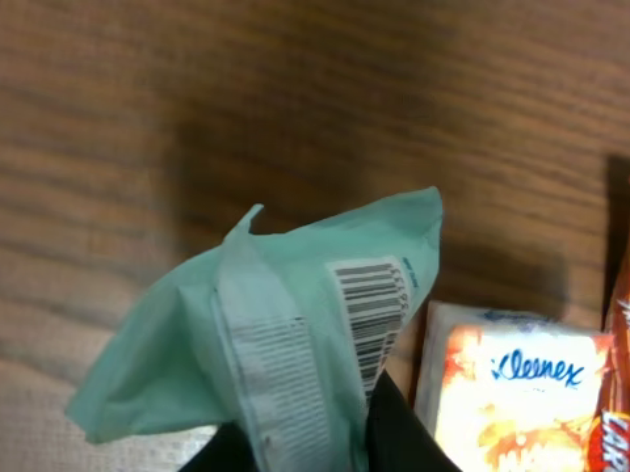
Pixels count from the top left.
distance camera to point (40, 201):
12.1 centimetres
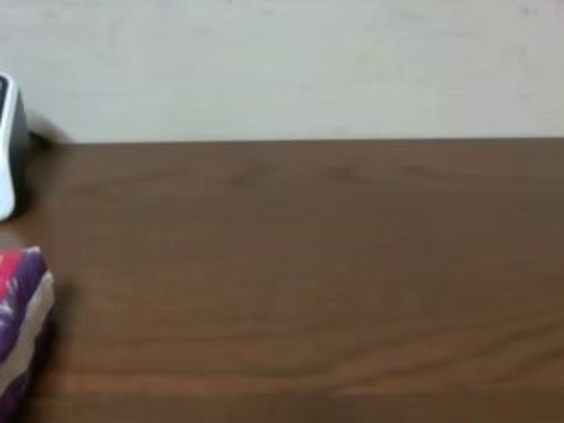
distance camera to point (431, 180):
52.9 centimetres
